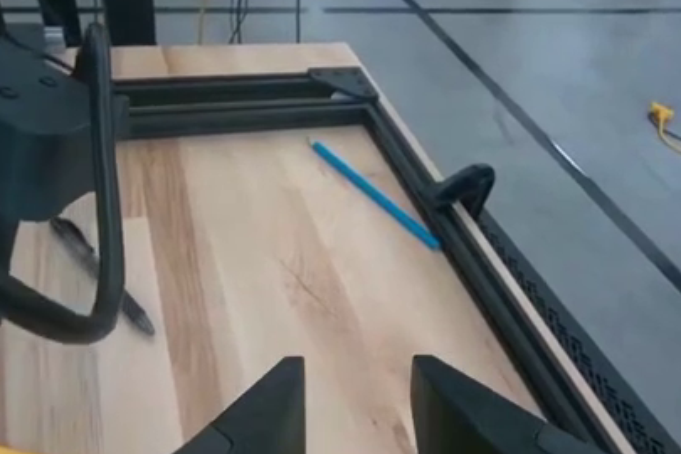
To crop this photo so the dark pen at x=66, y=232 stays in but the blue pencil at x=417, y=229 is cut off, which side should I trim from, left or right?
Answer: Right.
Suppose a fan blew on the dark pen at x=66, y=232 from the side that faces the centre of the picture. Which way would it get pushed, right or left?
Answer: Left.
